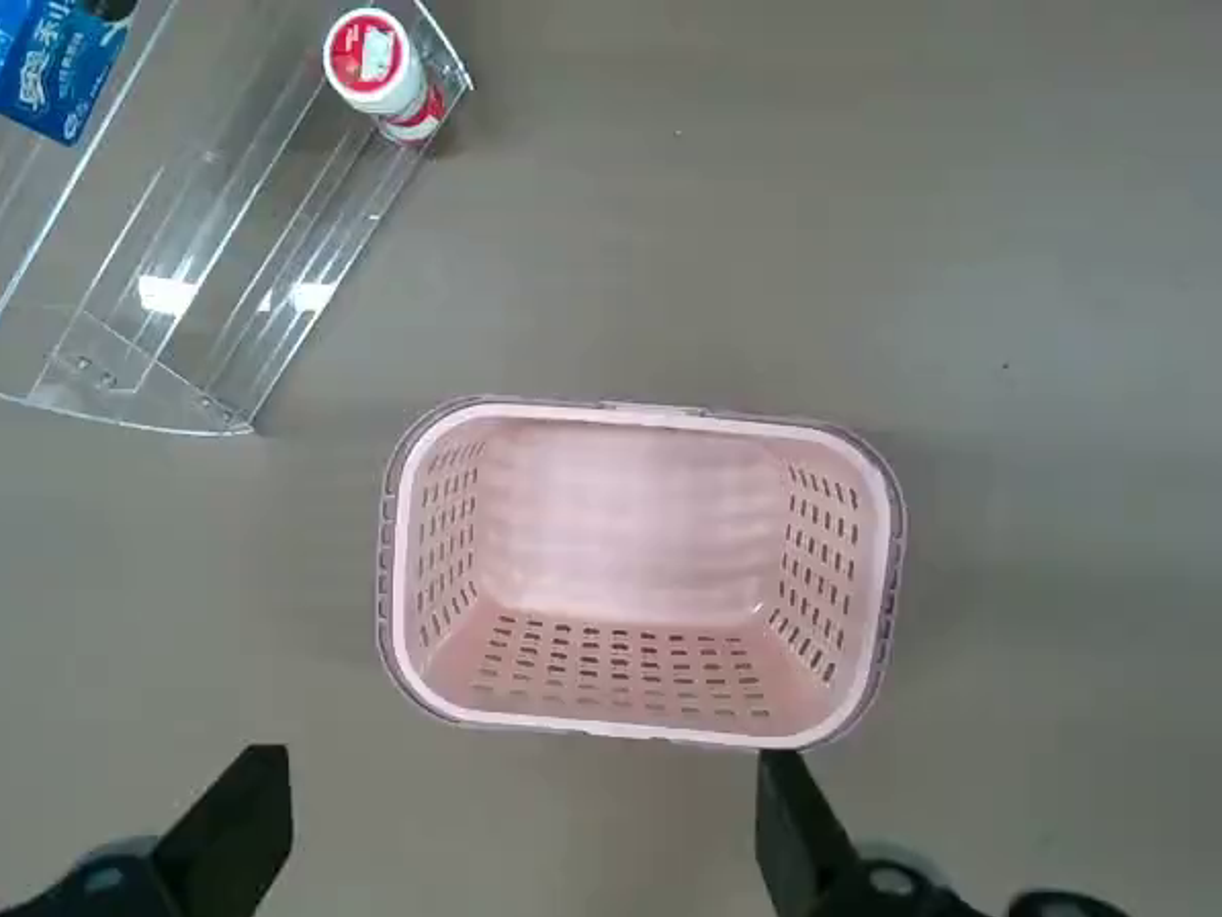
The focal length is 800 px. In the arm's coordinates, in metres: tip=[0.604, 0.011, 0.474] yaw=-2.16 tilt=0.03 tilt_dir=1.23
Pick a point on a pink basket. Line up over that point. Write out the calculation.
Pink basket: pixel (629, 418)
Spot straight below the gripper: (585, 487)
Offset right in the image ~ 0.030 m
Offset up in the image ~ 0.058 m
Image right, in the arm's axes = (cos(yaw), sin(yaw)) = (cos(-2.16), sin(-2.16)) = (-0.556, -0.831)
Image up, in the arm's axes = (-sin(yaw), cos(yaw)) = (0.831, -0.556)
Move = offset right * image right + offset up * image up = 0.030 * (-0.556, -0.831) + 0.058 * (0.831, -0.556) = (0.032, -0.057) m
New position = tip + move = (0.604, 0.011) + (0.032, -0.057) = (0.636, -0.046) m
Length of the move = sqrt(0.032**2 + (-0.057)**2) = 0.065 m
Lined up before moving (within 0.02 m)? 0.065 >= 0.02, so no
